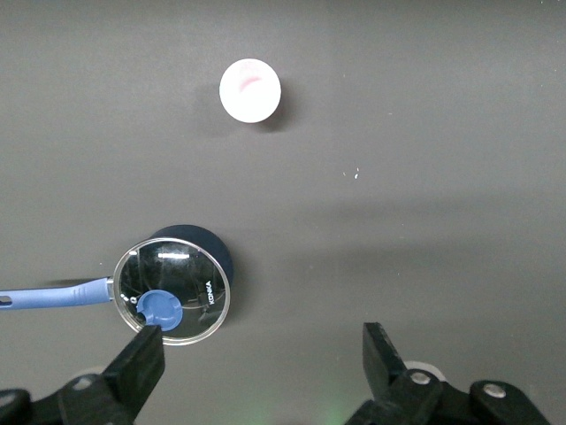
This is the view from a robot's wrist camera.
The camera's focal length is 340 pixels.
**Question:** If I'm looking through this camera, how far away is the blue handle located at column 53, row 295? Measure in inches.
**Answer:** 20.4 in.

**Question:** Tell me how far into the scene the surface at column 75, row 282 sits, measured from the camera. Measure in inches.
**Answer:** 22.9 in.

**Question:** How far from the surface at column 490, row 191 is the blue handle located at column 53, row 295? Measure in inches.
**Answer:** 27.4 in.

**Question:** Quick one: depth of the surface at column 234, row 144? Measure in inches.
**Answer:** 20.6 in.

**Question:** Give the depth of the surface at column 85, row 220 relative to the camera. Measure in inches.
**Answer:** 21.8 in.

